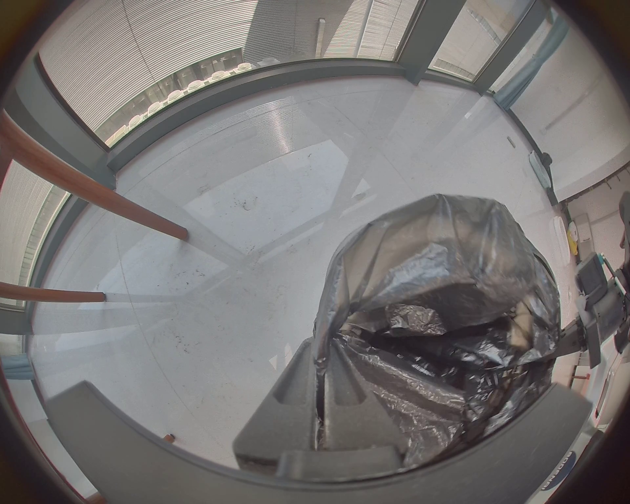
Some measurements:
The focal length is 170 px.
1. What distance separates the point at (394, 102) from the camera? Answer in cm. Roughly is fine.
50 centimetres
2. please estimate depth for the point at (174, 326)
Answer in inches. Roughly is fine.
11 inches
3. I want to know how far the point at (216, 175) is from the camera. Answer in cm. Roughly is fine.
36 centimetres
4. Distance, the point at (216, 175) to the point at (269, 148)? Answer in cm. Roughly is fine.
15 centimetres
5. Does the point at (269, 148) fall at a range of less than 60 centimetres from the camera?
yes
